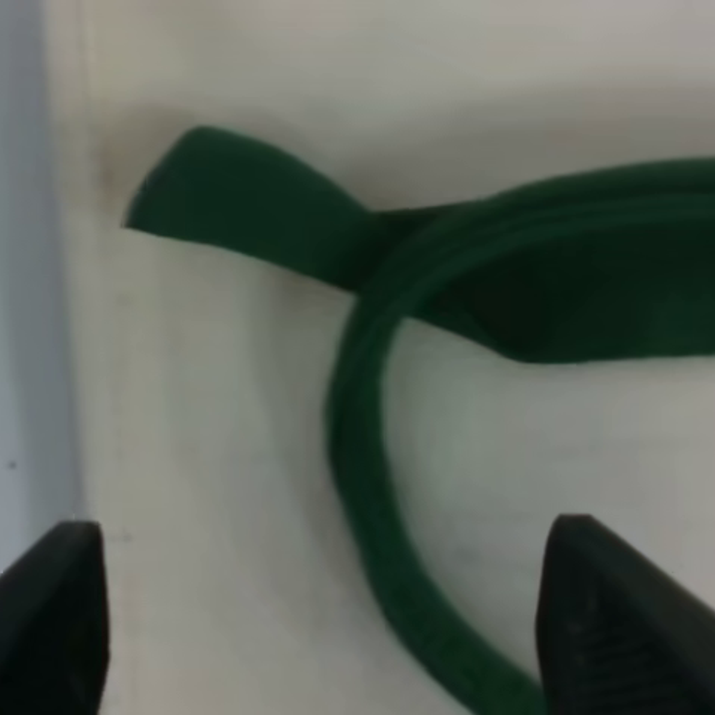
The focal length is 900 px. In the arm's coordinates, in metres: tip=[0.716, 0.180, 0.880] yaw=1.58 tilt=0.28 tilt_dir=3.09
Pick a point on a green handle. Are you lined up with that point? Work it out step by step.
Green handle: at (358, 414)
Spot straight below the gripper: (300, 415)
Offset right in the picture ≈ 0.016 m
Offset up in the picture ≈ 0.001 m
Picture right, in the arm's axes = (cos(yaw), sin(yaw)) = (cos(1.58), sin(1.58)) = (-0.009, 1.000)
Picture up, in the arm's axes = (-sin(yaw), cos(yaw)) = (-1.000, -0.009)
Move = offset right * picture right + offset up * picture up = 0.016 * (-0.009, 1.000) + 0.001 * (-1.000, -0.009) = (-0.001, 0.016) m
Goal = tip + move = (0.716, 0.180) + (-0.001, 0.016) = (0.715, 0.196) m
Distance to move = sqrt((-0.001)^2 + 0.016^2) = 0.016 m
Lined up (within 0.02 m)? 0.016 < 0.02, so yes
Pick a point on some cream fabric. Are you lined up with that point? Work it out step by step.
Cream fabric: at (217, 450)
Spot straight below the gripper: (300, 415)
Offset right in the picture ≈ -0.023 m
Offset up in the picture ≈ -0.010 m
Picture right, in the arm's axes = (cos(yaw), sin(yaw)) = (cos(1.58), sin(1.58)) = (-0.009, 1.000)
Picture up, in the arm's axes = (-sin(yaw), cos(yaw)) = (-1.000, -0.009)
Move = offset right * picture right + offset up * picture up = -0.023 * (-0.009, 1.000) + (-0.010) * (-1.000, -0.009) = (0.010, -0.023) m
Goal = tip + move = (0.716, 0.180) + (0.010, -0.023) = (0.726, 0.157) m
Distance to move = sqrt(0.010^2 + (-0.023)^2) = 0.025 m
Lined up (within 0.02 m)? 0.025 >= 0.02, so no
